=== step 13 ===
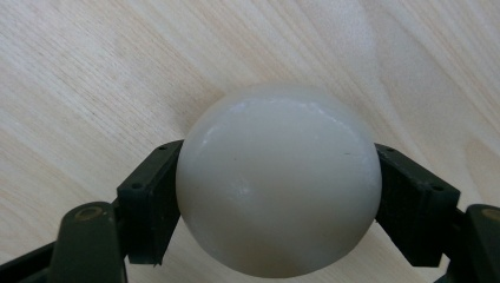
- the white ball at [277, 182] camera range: 7.4 cm
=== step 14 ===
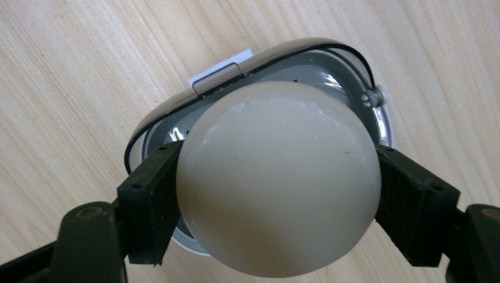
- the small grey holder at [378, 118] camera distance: 12.7 cm
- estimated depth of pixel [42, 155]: 17.9 cm
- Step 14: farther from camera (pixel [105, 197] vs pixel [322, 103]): pixel [105, 197]
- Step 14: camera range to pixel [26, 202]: 18.8 cm
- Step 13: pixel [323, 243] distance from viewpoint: 7.9 cm
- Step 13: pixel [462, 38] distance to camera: 11.0 cm
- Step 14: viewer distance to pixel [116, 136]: 17.6 cm
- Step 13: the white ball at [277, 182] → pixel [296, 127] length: 1.7 cm
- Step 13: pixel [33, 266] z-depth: 5.8 cm
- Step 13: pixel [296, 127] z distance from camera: 7.1 cm
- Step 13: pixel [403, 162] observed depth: 8.0 cm
